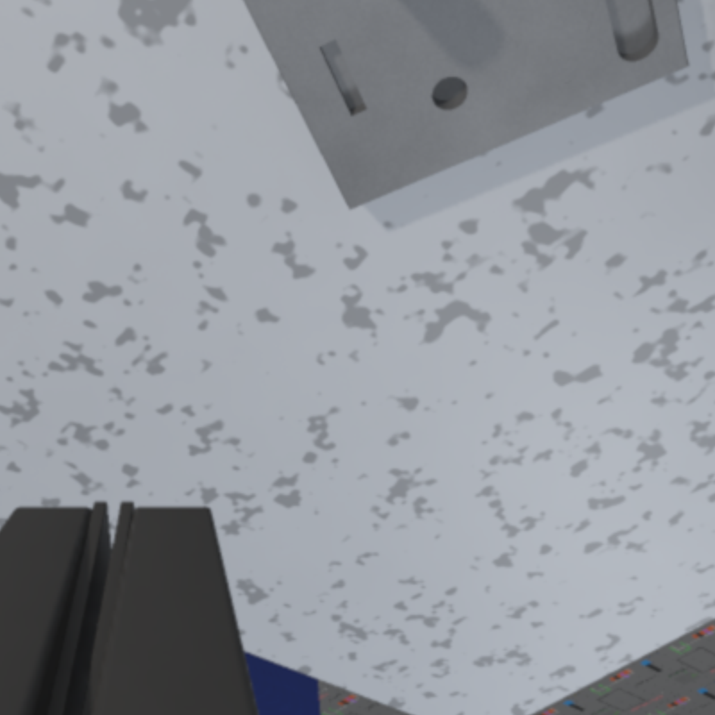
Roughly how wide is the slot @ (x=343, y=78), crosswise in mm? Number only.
4
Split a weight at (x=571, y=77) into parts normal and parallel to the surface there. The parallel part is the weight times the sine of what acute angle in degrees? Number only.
0
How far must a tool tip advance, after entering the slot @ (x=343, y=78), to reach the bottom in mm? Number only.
4
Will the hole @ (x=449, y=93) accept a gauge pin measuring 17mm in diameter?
Nope
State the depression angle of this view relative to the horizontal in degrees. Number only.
48
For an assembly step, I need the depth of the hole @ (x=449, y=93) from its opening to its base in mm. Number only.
5
